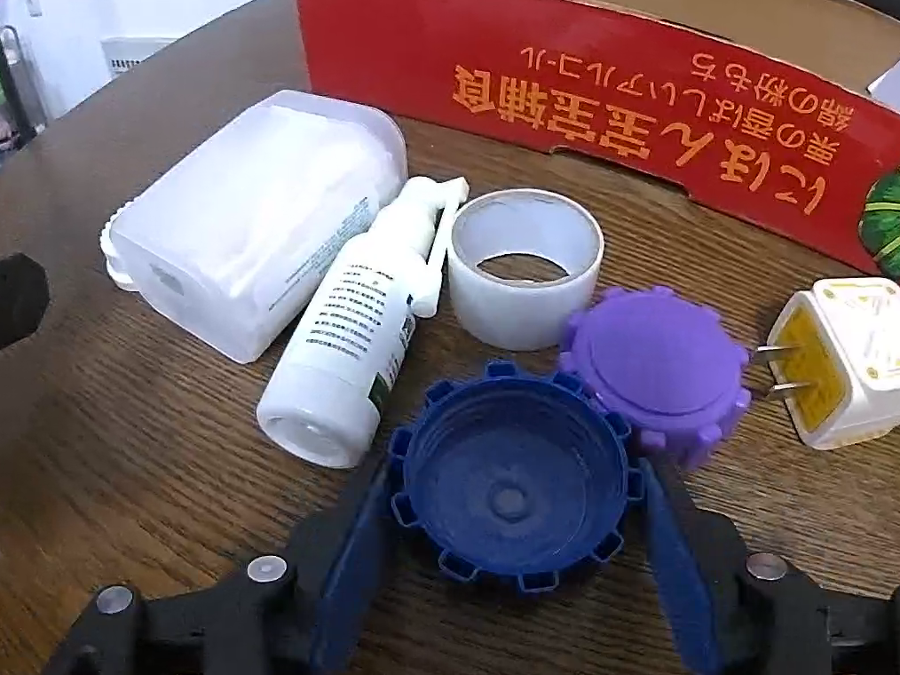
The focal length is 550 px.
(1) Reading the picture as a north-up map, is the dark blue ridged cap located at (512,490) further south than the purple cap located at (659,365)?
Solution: yes
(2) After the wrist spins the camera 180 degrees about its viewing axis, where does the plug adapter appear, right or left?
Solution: left
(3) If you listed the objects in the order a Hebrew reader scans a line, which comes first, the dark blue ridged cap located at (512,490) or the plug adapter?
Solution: the plug adapter
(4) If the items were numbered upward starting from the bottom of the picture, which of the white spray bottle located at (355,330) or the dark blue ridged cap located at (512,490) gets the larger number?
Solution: the white spray bottle
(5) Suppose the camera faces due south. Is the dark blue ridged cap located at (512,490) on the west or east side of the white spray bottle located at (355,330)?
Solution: west
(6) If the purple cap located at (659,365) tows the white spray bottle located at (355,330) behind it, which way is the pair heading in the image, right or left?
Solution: right
